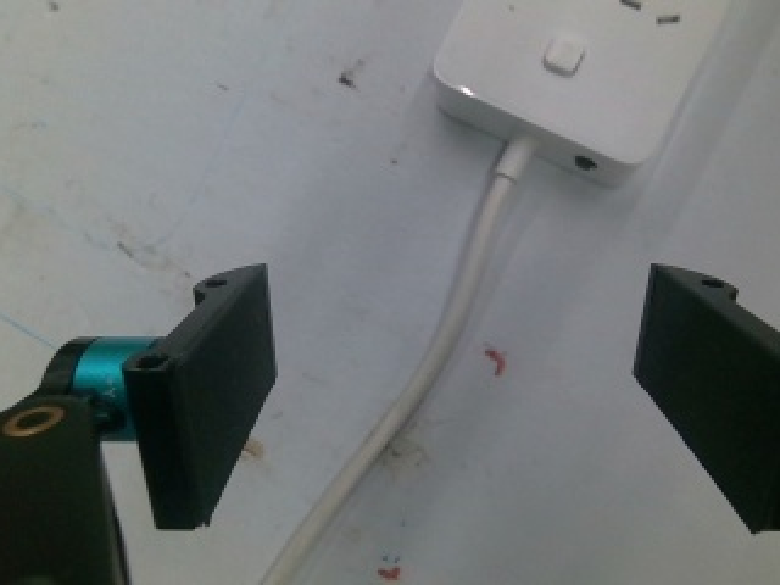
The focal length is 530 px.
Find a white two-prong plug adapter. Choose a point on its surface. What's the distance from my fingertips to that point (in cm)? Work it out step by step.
Where the fingertips would meet: at (454, 327), depth ≈ 11.4 cm
White two-prong plug adapter: at (569, 71), depth ≈ 18.6 cm
Ahead = object depth − fingertip depth = 18.6 − 11.4 = 7.2 cm
Right of the fingertips ≈ 4.6 cm
Down from the fingertips ≈ -8.5 cm
Straight-line distance = √(ahead² + right² + down²) = √(7.2² + 4.6² + (-8.5)²) = 12.1 cm
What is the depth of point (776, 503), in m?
0.075
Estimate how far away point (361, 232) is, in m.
0.224
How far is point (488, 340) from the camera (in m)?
0.213
